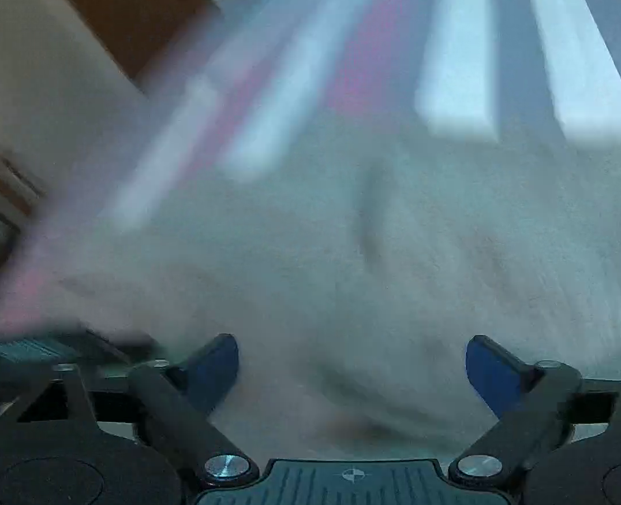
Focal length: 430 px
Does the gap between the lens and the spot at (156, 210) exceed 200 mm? Yes
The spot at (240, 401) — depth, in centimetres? Around 21.2 cm
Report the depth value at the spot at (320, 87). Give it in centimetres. Around 40.5 cm
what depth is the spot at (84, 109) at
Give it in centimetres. Around 217.1 cm
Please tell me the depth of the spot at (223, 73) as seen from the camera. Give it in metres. Around 0.622 m
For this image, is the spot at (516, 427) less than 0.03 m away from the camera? No
